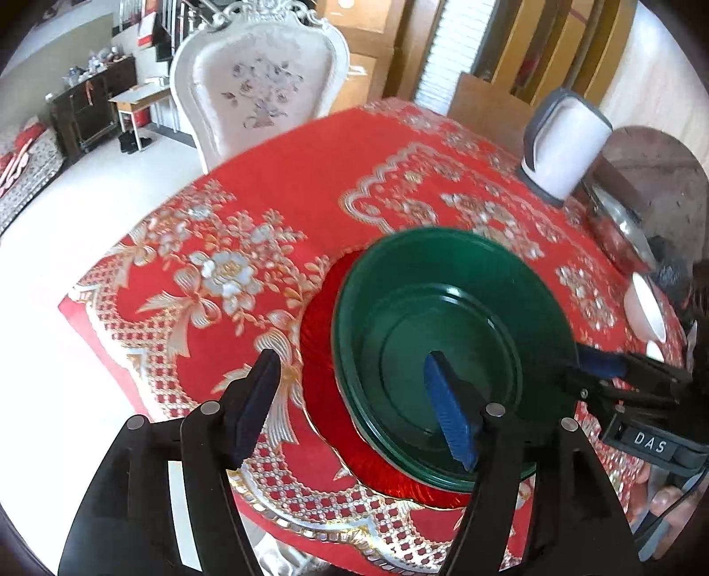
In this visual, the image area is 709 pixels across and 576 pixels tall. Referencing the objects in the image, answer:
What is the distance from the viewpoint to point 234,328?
192 mm

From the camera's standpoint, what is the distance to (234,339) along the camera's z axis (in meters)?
0.187

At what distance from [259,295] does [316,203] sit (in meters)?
0.127

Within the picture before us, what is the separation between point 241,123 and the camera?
583 mm

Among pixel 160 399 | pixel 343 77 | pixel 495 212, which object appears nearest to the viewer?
pixel 160 399

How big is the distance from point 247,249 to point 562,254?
0.448 m

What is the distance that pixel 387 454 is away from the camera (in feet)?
0.321

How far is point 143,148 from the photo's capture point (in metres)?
1.484

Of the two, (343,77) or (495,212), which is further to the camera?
(343,77)

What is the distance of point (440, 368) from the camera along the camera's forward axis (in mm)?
99

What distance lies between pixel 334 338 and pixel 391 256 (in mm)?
73

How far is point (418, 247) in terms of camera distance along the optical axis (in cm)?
18.3

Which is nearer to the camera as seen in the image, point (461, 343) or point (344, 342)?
point (344, 342)

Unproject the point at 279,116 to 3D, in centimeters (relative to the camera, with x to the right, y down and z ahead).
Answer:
(-19.8, -48.0, 63.1)

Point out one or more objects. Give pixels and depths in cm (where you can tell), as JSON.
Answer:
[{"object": "white dish", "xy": [645, 310]}, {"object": "red plate", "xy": [324, 390], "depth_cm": 13.5}, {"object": "metal-lidded container", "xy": [621, 226]}]

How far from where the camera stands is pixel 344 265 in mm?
184

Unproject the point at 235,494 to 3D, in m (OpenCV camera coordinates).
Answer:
(-0.073, 0.129, 0.126)

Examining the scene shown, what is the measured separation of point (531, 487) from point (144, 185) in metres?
2.035
